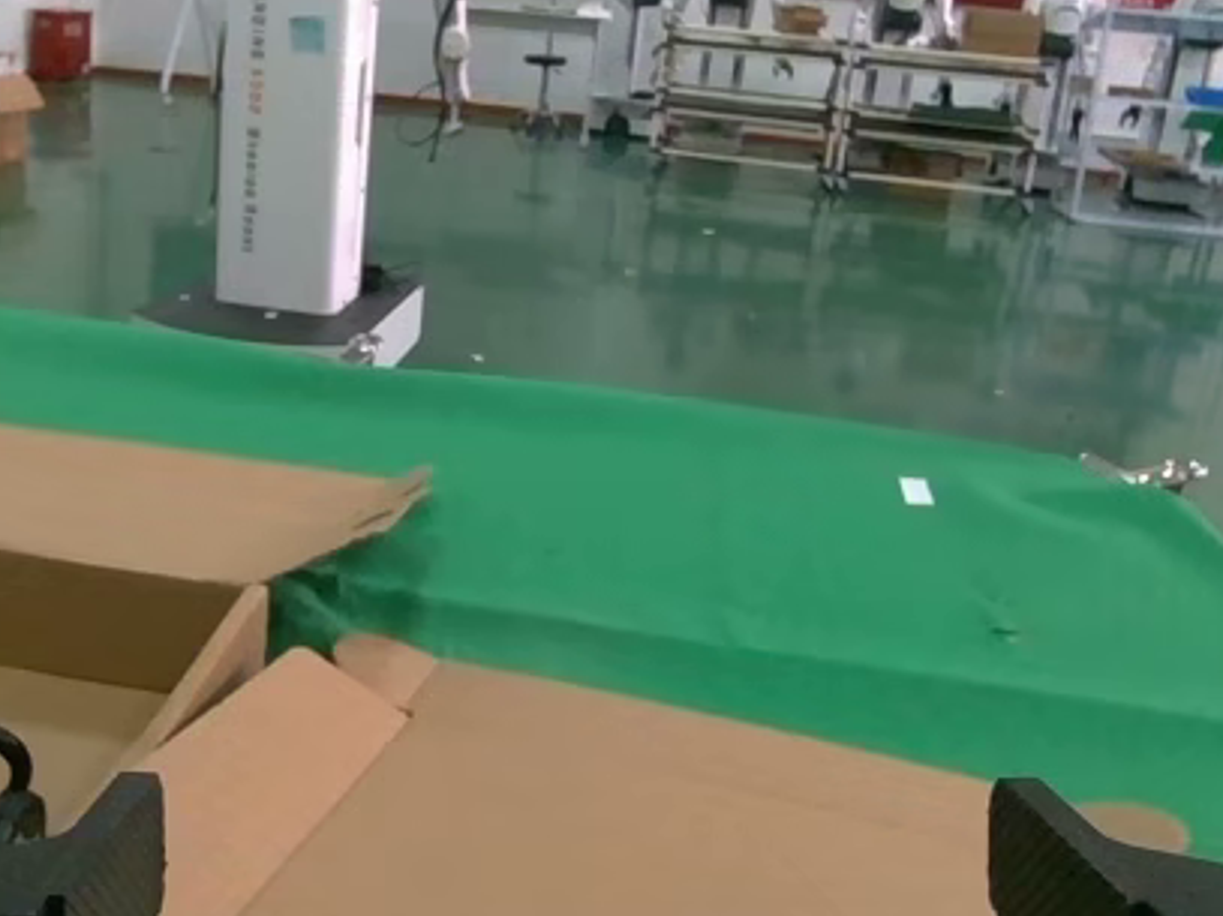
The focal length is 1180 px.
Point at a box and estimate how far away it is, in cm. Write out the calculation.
Location: (993, 31)
Edge pixels: (963, 34), (1041, 34)
Size in pixels = 1041 - 963 = 78 px
Real size: about 36.6 cm
Distance = focal length * real size / size in pixels = 1180 * 36.6 / 78 = 553.7 cm
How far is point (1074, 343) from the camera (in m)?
3.864
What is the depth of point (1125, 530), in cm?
66.2
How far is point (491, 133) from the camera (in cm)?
658.0
